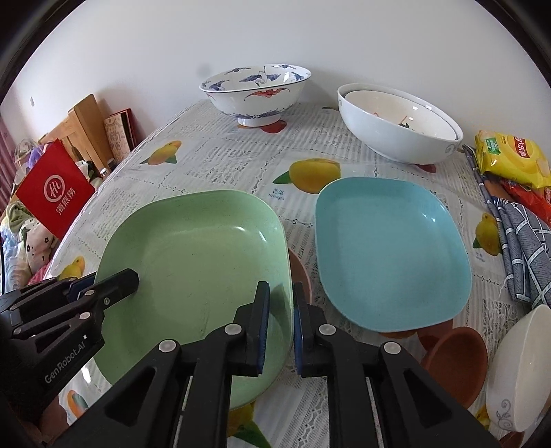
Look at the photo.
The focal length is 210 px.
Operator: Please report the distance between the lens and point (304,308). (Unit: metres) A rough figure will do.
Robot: 0.09 metres.
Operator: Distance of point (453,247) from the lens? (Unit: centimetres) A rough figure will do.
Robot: 15 centimetres.
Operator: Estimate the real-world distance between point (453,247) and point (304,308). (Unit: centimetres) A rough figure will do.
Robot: 16 centimetres.
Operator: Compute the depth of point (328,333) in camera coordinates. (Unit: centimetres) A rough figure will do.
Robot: 7 centimetres.
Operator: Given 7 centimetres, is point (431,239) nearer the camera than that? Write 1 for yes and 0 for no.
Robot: 0
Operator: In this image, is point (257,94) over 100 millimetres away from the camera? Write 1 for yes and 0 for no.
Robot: 1
